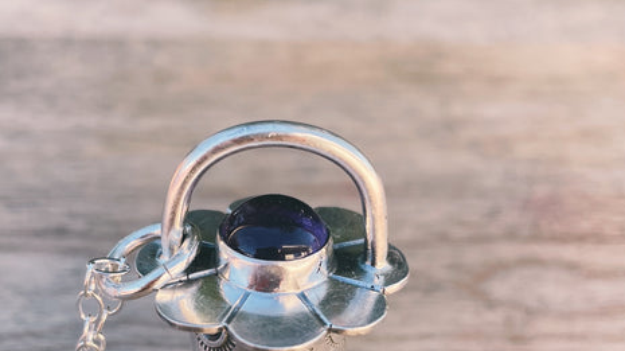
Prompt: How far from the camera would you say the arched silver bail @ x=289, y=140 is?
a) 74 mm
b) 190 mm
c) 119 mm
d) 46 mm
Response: c)

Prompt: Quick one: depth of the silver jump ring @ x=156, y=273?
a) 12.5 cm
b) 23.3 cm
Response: a)

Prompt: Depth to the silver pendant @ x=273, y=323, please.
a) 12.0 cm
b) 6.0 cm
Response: a)

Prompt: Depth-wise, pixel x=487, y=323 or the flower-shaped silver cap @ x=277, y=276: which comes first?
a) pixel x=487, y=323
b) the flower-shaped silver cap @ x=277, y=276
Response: b)

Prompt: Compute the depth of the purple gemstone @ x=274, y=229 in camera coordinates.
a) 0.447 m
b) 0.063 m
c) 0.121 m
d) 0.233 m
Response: c)

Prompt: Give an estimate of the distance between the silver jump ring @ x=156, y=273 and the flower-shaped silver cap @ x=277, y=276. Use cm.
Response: 1.2 cm

